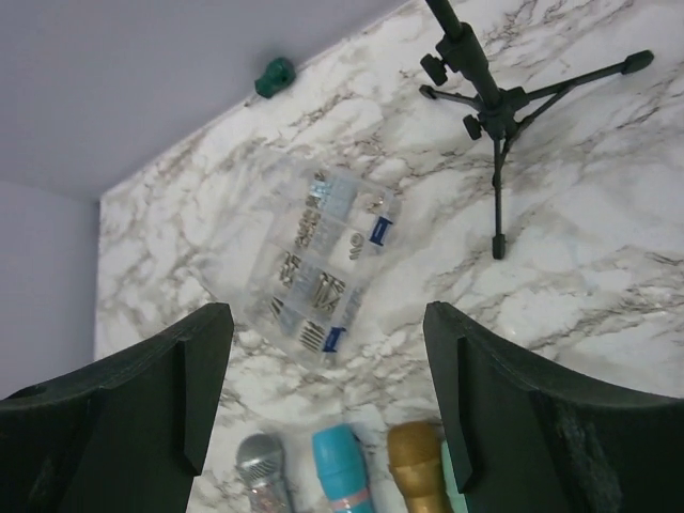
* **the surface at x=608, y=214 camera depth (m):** 0.334
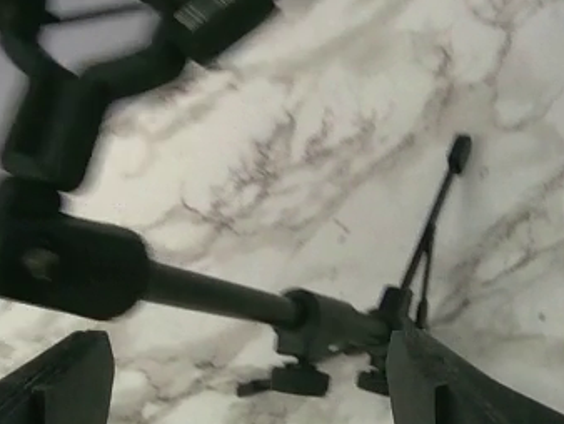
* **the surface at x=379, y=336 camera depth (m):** 0.282
